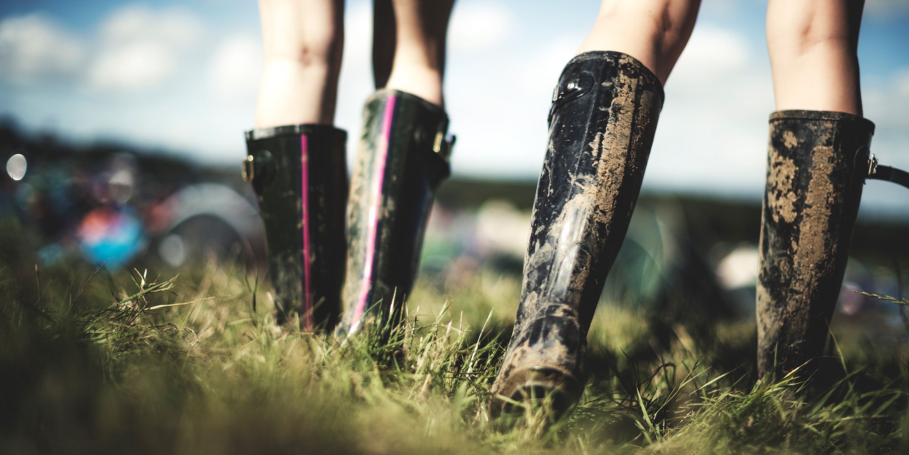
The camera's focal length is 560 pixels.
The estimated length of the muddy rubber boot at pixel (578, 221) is 37.3 cm.
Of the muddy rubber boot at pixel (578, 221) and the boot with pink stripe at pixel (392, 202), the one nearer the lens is the muddy rubber boot.
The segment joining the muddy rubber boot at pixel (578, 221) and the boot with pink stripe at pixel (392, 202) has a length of 28.3 cm.
